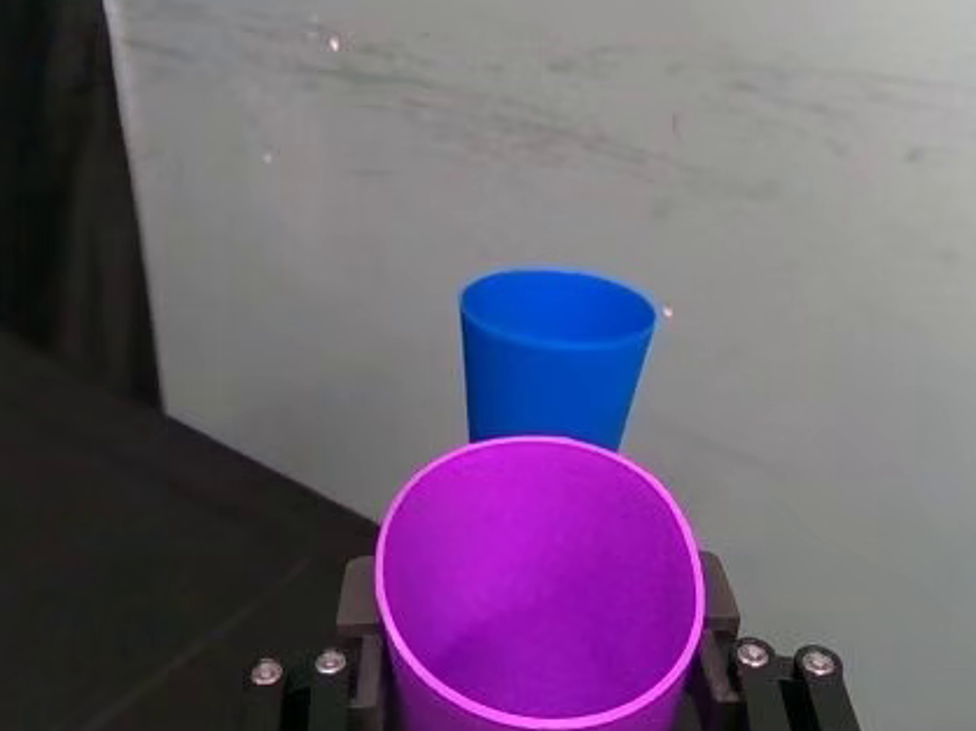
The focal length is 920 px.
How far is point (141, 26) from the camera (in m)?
0.910
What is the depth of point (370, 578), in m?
0.155
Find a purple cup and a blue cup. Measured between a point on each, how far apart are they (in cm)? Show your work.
Purple cup: at (538, 613), depth ≈ 17.1 cm
Blue cup: at (554, 356), depth ≈ 26.9 cm
Gap across the image ≈ 4.3 cm
Depth gap = 26.9 - 17.1 = 9.8 cm
Distance = sqrt(gap across the image^2 + depth gap^2) = sqrt(4.3^2 + 9.8^2) = 10.7 cm
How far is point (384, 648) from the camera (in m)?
0.145
